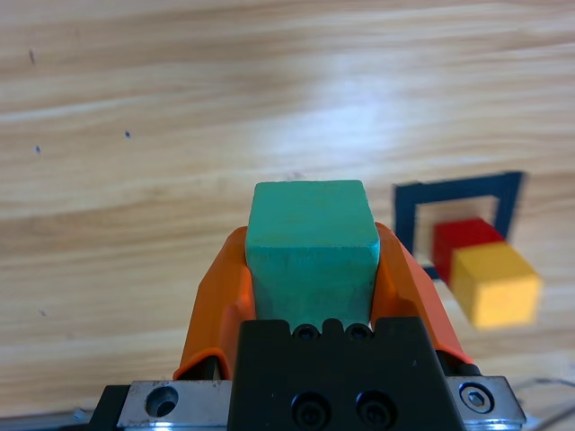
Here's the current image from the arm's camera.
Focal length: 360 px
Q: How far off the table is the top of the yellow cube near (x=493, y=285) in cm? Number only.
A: 7.9
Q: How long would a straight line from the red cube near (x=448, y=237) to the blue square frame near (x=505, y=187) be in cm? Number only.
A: 6.0
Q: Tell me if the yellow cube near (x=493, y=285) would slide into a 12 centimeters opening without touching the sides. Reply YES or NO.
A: YES
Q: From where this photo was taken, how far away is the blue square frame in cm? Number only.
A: 27.6
